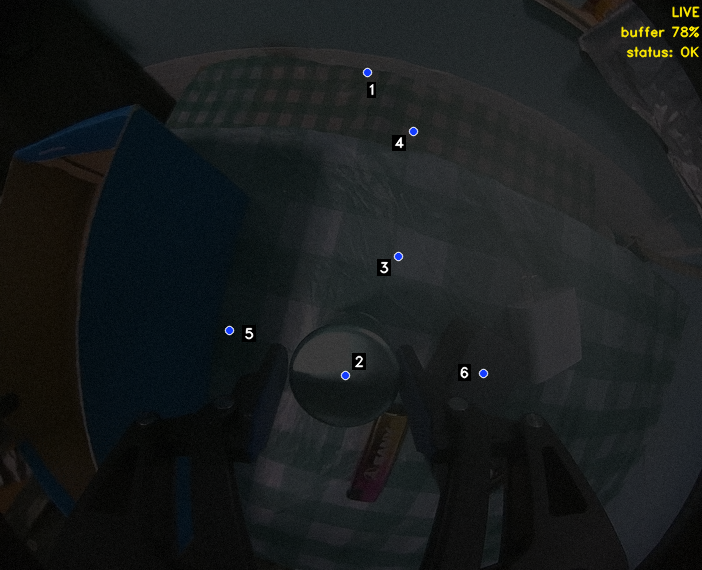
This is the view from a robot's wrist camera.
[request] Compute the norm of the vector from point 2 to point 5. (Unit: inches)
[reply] Around 4.0 inches.
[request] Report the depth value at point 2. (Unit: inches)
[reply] Around 3.8 inches.
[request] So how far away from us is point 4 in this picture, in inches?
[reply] Around 19.1 inches.
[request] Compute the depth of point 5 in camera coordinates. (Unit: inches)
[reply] Around 6.6 inches.
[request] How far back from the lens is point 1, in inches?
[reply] Around 19.0 inches.
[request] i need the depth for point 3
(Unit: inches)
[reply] Around 6.3 inches.
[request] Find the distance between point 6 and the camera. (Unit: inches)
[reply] Around 4.7 inches.
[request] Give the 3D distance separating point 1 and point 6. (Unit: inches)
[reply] Around 25.4 inches.
